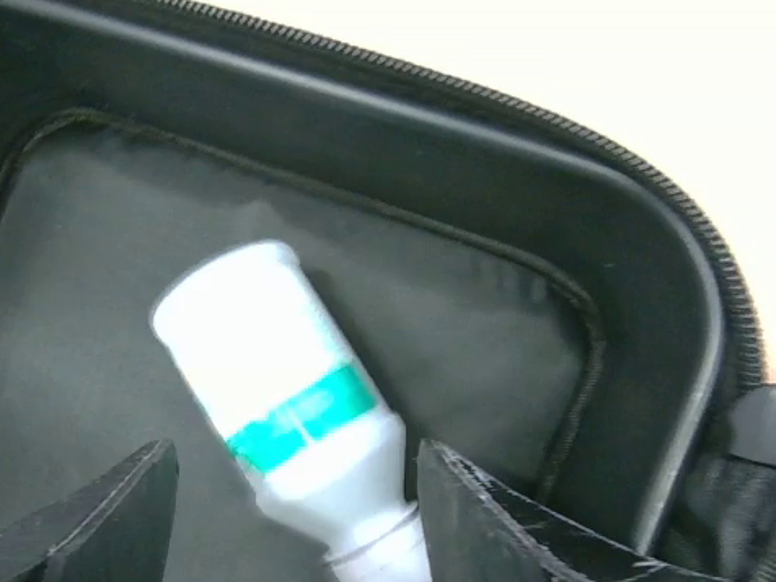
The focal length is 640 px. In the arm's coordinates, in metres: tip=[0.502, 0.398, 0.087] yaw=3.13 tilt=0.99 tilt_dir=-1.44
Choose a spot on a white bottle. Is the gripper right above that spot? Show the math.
White bottle: at (273, 393)
Going straight down, the gripper lands at: (306, 454)
Error right in the picture ≈ -0.008 m
Error up in the picture ≈ 0.016 m
Picture right, in the arm's axes = (cos(yaw), sin(yaw)) = (cos(3.13), sin(3.13)) = (-1.000, 0.012)
Picture up, in the arm's axes = (-sin(yaw), cos(yaw)) = (-0.012, -1.000)
Move = error right × picture right + error up × picture up = -0.008 × (-1.000, 0.012) + 0.016 × (-0.012, -1.000) = (0.008, -0.016) m
New position = tip + move = (0.502, 0.398) + (0.008, -0.016) = (0.510, 0.382) m
Distance to move = √(0.008² + (-0.016)²) = 0.018 m
Lined up (within 0.02 m)? 0.018 < 0.02, so yes
